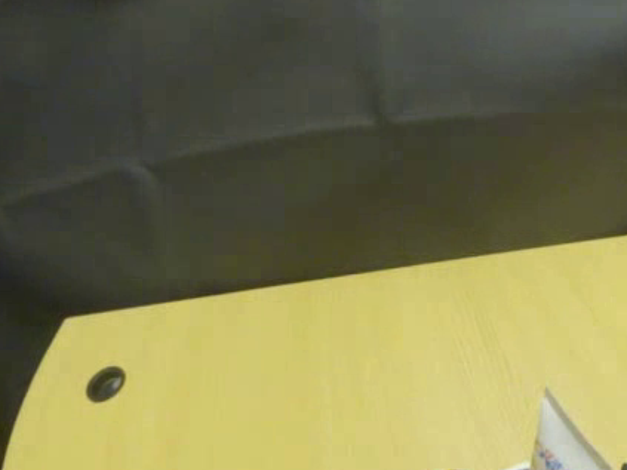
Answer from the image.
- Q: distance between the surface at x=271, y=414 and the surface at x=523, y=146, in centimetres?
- ~46.3 cm
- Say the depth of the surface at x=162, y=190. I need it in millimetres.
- ~634 mm
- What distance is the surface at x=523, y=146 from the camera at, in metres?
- ~0.548 m
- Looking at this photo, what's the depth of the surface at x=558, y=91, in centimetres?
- ~51.4 cm
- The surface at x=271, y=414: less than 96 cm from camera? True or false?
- true
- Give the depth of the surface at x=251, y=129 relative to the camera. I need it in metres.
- ~0.592 m
